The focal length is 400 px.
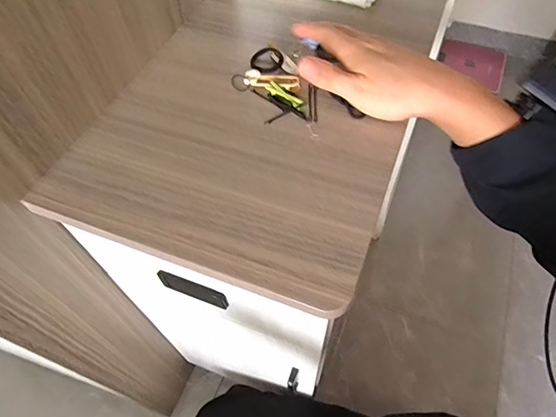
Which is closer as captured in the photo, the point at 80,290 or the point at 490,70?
the point at 80,290

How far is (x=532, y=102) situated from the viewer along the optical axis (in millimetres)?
347

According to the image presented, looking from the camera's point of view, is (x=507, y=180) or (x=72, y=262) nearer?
(x=507, y=180)

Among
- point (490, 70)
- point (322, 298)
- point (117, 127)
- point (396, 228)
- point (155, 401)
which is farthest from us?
point (490, 70)

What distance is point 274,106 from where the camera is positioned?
42.3cm

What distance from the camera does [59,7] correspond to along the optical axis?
344mm

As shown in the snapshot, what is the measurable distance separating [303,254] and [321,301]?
42mm

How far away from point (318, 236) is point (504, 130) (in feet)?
0.634

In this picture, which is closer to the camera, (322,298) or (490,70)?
(322,298)

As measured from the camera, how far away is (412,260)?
3.539 ft

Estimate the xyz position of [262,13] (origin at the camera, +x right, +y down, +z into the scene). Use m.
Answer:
(-0.019, -0.249, 0.519)

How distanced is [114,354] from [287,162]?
413 millimetres

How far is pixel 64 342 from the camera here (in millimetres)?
483

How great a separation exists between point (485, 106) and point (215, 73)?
281mm

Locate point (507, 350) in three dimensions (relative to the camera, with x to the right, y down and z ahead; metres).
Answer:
(0.555, 0.344, 0.958)

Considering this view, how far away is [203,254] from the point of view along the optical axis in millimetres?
331

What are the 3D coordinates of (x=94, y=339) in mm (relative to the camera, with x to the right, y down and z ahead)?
(-238, 171, 536)

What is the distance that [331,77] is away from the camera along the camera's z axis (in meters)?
0.382

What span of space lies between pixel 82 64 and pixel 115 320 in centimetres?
34.5

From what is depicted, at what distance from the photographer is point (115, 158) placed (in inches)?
15.50

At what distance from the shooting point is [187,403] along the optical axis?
94.8 cm

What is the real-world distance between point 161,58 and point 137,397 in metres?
0.563

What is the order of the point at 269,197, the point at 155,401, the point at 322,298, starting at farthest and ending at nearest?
the point at 155,401 > the point at 269,197 > the point at 322,298
